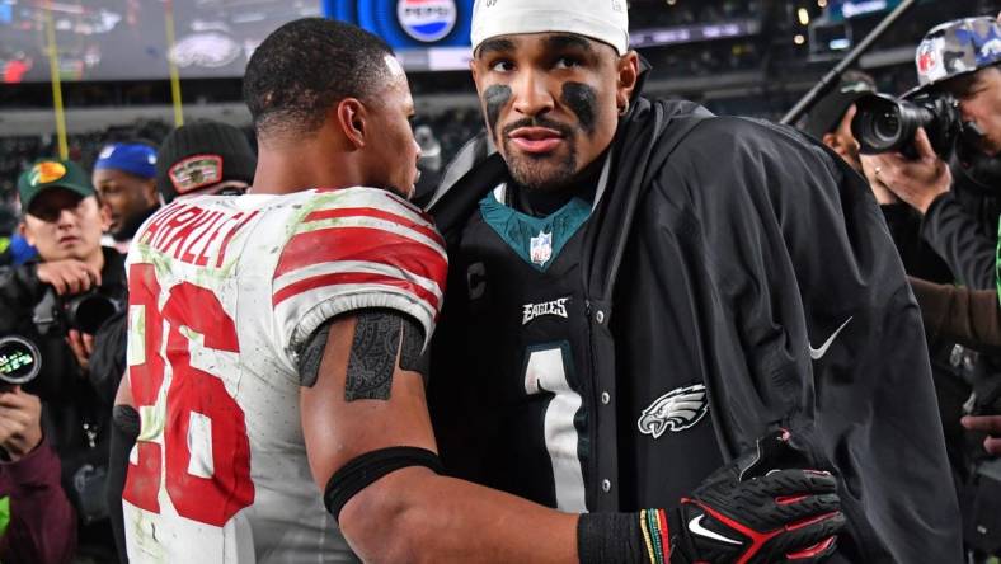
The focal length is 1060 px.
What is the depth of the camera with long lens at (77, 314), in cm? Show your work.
Edges: (32, 310), (119, 311)
Physical size ≈ 26.2 cm
Size in the image = sqrt((119 - 32)^2 + (311 - 310)^2) = 87 px
Distance = focal length * physical size / size in the image = 1060 * 26.2 / 87 = 319.2 cm
